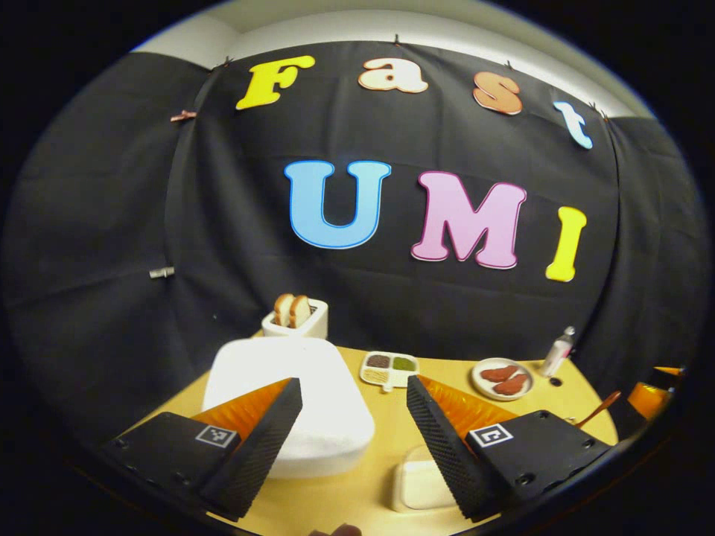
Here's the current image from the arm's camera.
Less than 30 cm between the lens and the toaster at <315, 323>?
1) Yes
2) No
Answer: 2
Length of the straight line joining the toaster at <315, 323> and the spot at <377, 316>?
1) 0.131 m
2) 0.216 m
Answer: 2
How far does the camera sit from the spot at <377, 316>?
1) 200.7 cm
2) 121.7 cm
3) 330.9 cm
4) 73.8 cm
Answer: 4
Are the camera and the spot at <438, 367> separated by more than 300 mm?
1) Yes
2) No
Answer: 1
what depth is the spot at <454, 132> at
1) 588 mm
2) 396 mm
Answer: 1
